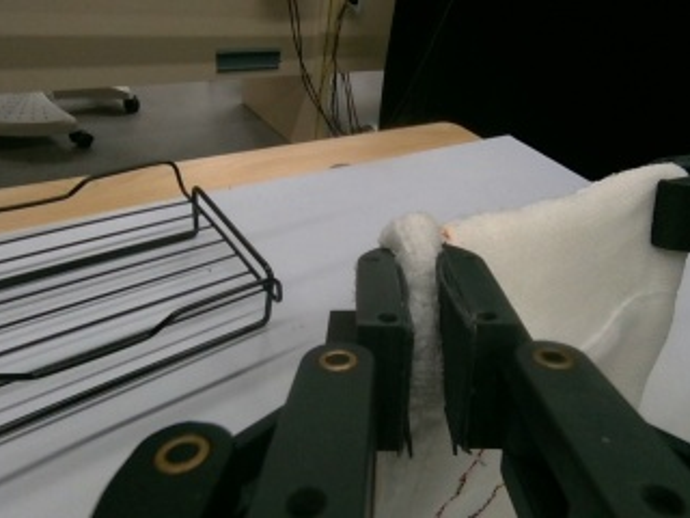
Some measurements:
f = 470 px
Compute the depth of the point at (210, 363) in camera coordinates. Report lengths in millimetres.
I'd estimate 276mm.
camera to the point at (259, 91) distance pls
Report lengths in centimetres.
Around 198.8cm.
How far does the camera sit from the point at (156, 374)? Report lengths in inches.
The camera is 10.4in from the point at (156, 374).
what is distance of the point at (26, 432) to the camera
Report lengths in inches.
Around 9.1in.
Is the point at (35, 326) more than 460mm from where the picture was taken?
No.
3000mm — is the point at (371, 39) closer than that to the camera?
Yes.
